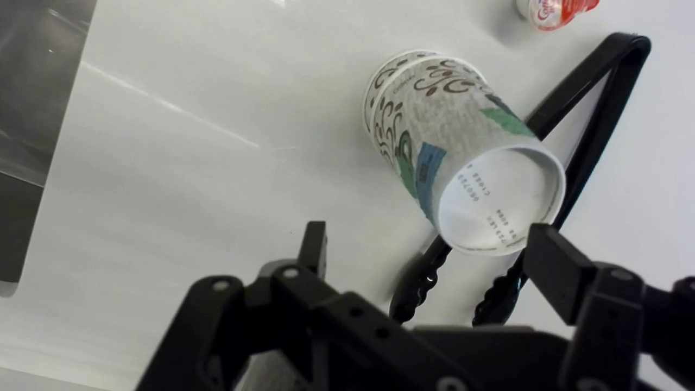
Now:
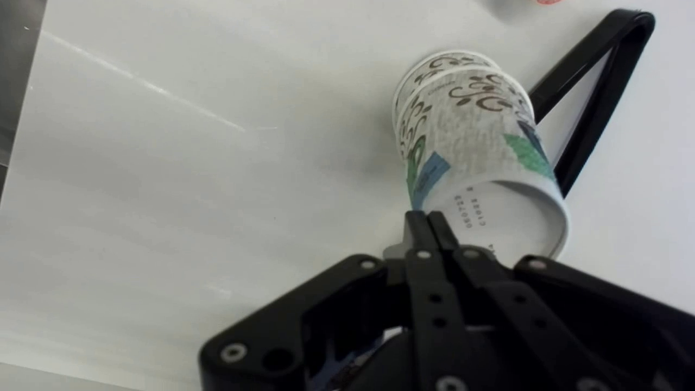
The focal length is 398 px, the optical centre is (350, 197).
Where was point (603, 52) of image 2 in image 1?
[603, 73]
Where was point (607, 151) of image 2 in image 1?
[611, 166]
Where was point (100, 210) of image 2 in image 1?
[127, 226]
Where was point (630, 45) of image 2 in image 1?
[629, 66]
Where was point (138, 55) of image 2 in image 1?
[167, 81]
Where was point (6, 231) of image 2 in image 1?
[38, 247]
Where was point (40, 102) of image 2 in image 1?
[76, 126]
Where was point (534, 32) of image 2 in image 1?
[536, 55]
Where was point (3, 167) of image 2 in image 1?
[40, 188]
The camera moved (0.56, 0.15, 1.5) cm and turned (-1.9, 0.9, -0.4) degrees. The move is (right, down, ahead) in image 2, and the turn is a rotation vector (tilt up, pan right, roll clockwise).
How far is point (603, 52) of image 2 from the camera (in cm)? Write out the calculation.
Same point in image 1: (603, 73)
Lens distortion: small
Without the rotation = (603, 73) rotated by (1.9, -0.9, 0.4) degrees = (598, 61)
Shift in y = 61 - 52 = 9 px, too small to triangulate
Depth by eye ≈ 27.1 cm
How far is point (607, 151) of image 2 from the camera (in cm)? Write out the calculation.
Same point in image 1: (611, 166)
Lens distortion: small
Without the rotation = (611, 166) rotated by (1.9, -0.9, 0.4) degrees = (603, 155)
Shift in x = 603 - 607 = -4 px, too small to triangulate
Depth by eye ≈ 33.9 cm
